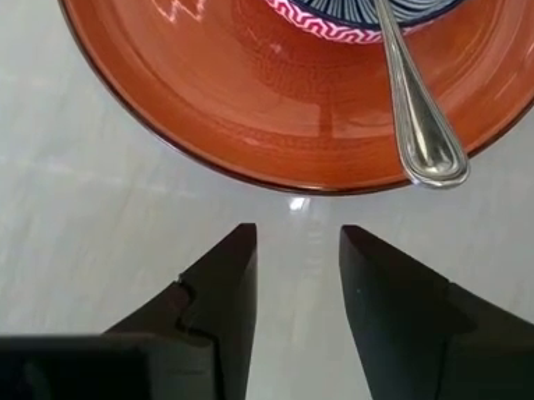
### Which way is the spoon at <395, 77> from the hand, and how far along each of the hand's axes? No need to be exact.
right 4 cm, up 3 cm, forward 6 cm

